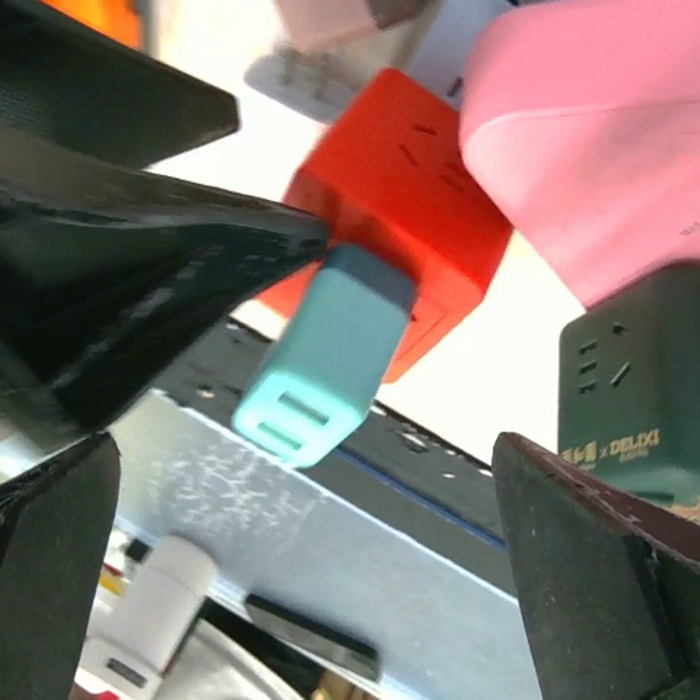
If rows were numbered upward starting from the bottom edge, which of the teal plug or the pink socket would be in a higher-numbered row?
the pink socket

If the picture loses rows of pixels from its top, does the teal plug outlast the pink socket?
yes

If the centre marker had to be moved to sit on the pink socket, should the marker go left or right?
right

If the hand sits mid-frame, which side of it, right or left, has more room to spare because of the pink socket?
left

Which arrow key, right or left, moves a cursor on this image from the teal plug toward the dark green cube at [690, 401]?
right

